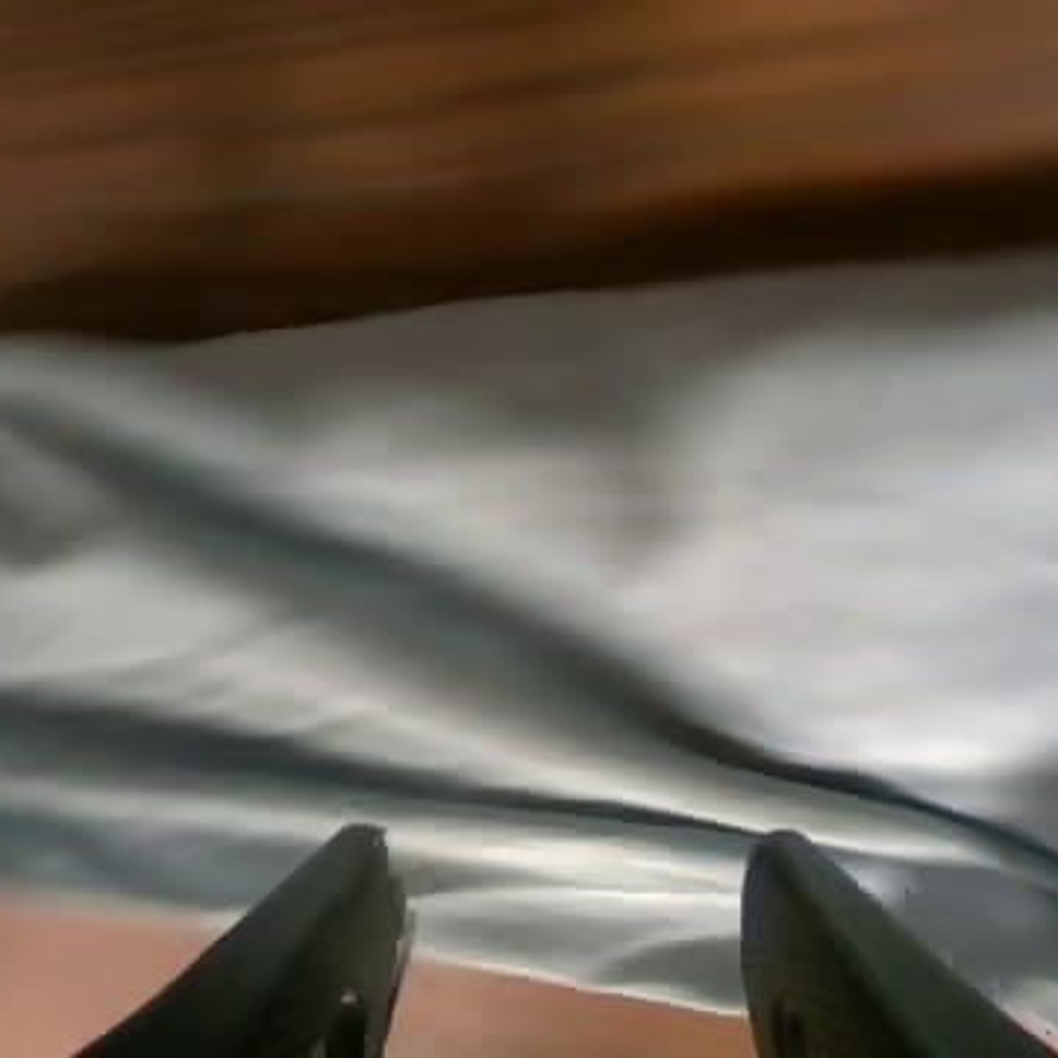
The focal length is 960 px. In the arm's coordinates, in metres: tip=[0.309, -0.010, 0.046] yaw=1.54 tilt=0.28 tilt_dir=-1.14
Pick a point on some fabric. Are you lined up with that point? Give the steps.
Fabric: at (586, 583)
Spot straight below the gripper: (665, 568)
Offset right in the picture: about -0.013 m
Offset up in the picture: about -0.004 m
Picture right, in the arm's axes = (cos(yaw), sin(yaw)) = (cos(1.54), sin(1.54)) = (0.031, 1.000)
Picture up, in the arm's axes = (-sin(yaw), cos(yaw)) = (-1.000, 0.031)
Move = offset right * picture right + offset up * picture up = -0.013 * (0.031, 1.000) + (-0.004) * (-1.000, 0.031) = (0.004, -0.013) m
New position = tip + move = (0.309, -0.010) + (0.004, -0.013) = (0.313, -0.023) m
Length of the move = sqrt(0.004^2 + (-0.013)^2) = 0.014 m
Lined up (within 0.02 m)? 0.014 < 0.02, so yes
